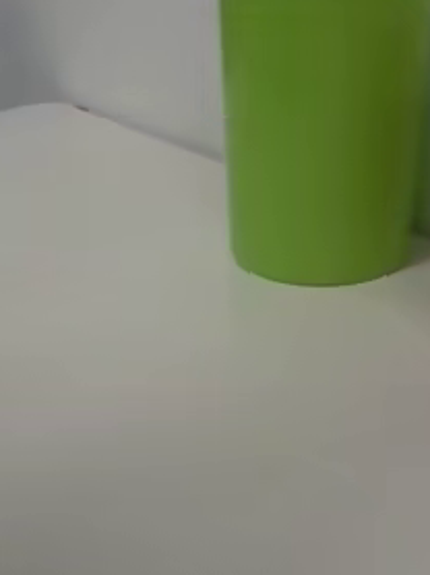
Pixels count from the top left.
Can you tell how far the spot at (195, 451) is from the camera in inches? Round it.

18

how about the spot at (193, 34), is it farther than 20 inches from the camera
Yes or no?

Yes.

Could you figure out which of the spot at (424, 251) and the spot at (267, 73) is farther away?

spot at (424, 251)

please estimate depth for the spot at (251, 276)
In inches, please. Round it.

26

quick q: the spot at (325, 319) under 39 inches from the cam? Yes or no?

Yes.

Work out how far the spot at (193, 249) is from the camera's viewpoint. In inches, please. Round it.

28

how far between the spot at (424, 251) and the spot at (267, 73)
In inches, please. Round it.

8

